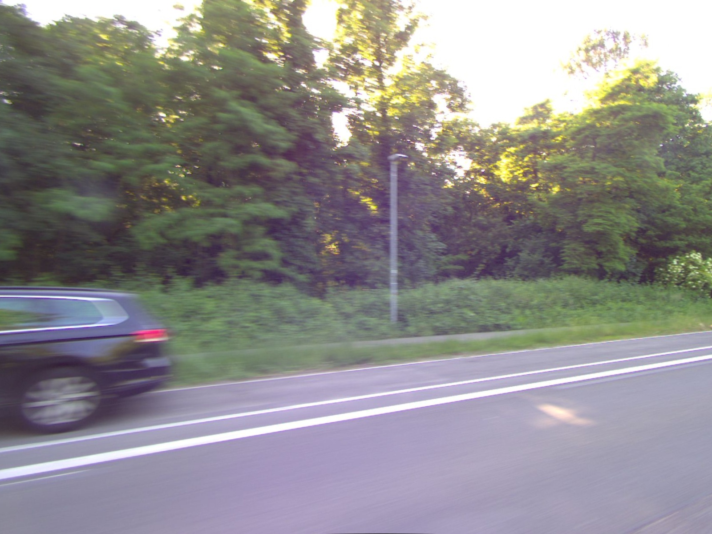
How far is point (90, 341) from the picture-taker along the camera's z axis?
4.87m

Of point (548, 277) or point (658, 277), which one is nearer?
point (548, 277)

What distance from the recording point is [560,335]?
451 inches

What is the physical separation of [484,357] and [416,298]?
19.9 ft

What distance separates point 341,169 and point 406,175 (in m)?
3.49

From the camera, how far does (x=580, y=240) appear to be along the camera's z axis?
71.2 feet

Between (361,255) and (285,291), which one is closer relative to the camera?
(285,291)

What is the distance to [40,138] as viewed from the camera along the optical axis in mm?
12397

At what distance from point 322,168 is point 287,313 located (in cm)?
593

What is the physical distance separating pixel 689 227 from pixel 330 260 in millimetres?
26696

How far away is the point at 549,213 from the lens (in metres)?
26.5

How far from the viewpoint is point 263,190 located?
51.1 feet

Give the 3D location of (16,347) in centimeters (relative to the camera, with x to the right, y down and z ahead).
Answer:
(-331, 76, 450)

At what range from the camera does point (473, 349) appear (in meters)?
9.61

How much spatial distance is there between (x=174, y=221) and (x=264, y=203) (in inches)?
107

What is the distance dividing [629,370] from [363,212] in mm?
12840

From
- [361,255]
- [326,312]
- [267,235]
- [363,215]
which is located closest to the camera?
[326,312]

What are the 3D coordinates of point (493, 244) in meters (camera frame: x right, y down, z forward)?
(8.46, -1.36, 26.41)

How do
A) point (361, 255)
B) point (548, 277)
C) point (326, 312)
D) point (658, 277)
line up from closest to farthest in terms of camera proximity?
point (326, 312) < point (361, 255) < point (548, 277) < point (658, 277)

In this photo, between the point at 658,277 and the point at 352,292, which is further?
the point at 658,277

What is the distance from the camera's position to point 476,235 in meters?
29.6

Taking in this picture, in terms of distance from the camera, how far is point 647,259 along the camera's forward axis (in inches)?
1054

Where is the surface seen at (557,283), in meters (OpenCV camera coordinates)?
(8.93, 0.70, 18.86)
